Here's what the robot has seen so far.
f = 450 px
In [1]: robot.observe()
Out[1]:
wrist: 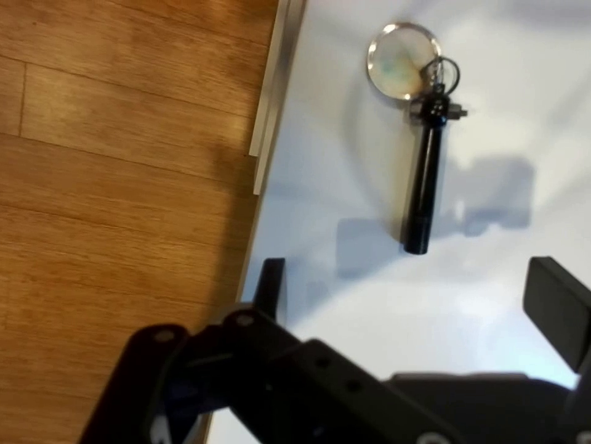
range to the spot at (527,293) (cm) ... 15.7
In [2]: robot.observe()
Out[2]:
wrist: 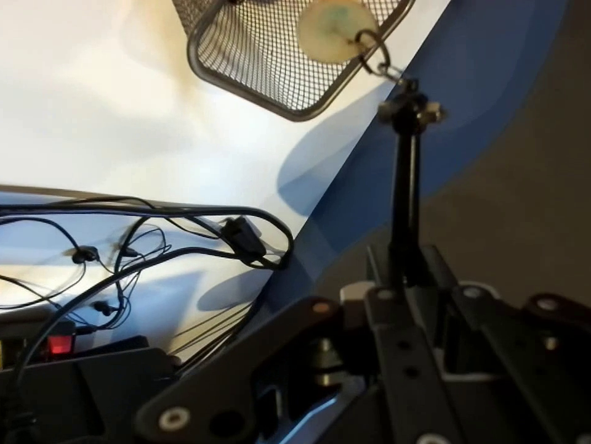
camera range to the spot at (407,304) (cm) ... 12.1
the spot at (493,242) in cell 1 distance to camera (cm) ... 21.3
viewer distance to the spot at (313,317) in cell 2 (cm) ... 11.4
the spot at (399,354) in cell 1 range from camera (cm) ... 22.6
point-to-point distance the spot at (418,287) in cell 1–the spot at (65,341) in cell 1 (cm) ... 105.0
